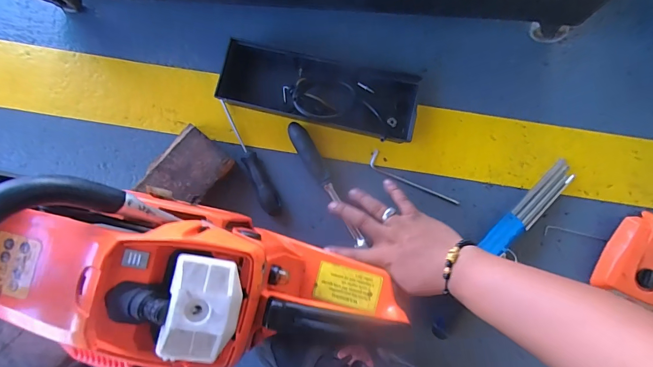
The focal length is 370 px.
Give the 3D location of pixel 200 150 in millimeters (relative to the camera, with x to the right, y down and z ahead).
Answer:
(-173, -45, 507)

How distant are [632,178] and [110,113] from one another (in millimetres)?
781

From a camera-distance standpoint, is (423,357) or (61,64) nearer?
(423,357)

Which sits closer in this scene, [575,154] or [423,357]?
[423,357]

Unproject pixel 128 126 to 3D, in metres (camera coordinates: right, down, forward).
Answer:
(-0.297, -0.086, 0.554)

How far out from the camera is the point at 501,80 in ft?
1.900

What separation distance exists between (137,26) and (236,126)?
0.741 feet

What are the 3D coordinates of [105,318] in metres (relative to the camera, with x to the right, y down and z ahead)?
(-0.181, 0.111, 0.303)

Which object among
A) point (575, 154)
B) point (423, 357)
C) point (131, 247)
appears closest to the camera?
point (131, 247)

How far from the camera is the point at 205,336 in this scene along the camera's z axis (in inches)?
11.87

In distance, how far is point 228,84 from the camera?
1.744 feet

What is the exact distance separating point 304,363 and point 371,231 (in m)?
0.175

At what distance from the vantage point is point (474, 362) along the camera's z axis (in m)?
0.507

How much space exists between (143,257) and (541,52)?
0.611 meters

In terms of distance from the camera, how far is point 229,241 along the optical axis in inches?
13.06

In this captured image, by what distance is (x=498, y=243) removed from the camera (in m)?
0.503

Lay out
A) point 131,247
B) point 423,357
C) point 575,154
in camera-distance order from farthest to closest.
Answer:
point 575,154, point 423,357, point 131,247

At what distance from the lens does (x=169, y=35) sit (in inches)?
22.39

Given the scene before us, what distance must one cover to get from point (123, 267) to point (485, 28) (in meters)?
0.584

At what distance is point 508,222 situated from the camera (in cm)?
51.8

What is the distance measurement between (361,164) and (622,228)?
377 millimetres

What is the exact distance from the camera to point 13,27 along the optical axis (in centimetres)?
57.2

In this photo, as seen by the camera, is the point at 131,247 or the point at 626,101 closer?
the point at 131,247
